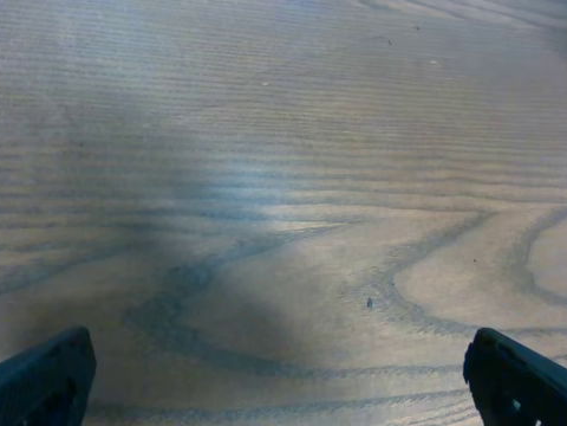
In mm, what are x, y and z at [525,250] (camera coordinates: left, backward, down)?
(-151, -240, 23)

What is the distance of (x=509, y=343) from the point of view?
0.08 m

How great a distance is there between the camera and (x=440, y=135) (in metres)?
0.26

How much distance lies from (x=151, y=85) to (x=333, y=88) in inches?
4.44

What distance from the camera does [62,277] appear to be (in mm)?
156

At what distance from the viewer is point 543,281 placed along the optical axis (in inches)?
9.22

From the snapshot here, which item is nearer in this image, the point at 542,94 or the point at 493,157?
the point at 493,157

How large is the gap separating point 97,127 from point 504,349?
189mm

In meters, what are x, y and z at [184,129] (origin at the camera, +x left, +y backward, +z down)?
(0.052, -0.202, -0.044)

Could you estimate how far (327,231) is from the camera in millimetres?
203

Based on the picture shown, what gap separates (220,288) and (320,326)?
50 millimetres

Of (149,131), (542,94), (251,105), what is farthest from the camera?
(542,94)

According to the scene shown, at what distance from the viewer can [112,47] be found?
20.9 centimetres

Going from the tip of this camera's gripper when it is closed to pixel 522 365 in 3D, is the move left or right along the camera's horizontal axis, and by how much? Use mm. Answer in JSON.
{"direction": "right", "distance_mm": 49}

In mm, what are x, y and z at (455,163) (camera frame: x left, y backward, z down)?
(-113, -254, -32)

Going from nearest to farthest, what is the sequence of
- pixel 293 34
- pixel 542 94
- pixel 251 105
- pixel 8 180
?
1. pixel 8 180
2. pixel 251 105
3. pixel 293 34
4. pixel 542 94

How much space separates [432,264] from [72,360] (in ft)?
0.60

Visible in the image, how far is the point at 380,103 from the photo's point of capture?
256 mm

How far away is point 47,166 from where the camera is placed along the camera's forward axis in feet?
0.57

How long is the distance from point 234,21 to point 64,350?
225 millimetres

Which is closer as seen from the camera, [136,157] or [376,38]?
[136,157]

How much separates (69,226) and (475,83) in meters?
0.29

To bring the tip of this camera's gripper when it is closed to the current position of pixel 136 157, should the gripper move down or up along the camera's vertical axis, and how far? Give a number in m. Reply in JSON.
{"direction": "up", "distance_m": 0.061}

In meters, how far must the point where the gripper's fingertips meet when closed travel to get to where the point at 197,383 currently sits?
0.08

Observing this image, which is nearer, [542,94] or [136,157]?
[136,157]

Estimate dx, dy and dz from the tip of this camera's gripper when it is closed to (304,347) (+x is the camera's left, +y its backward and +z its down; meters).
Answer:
(-0.012, -0.079, 0.027)

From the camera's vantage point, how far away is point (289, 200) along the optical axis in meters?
0.20
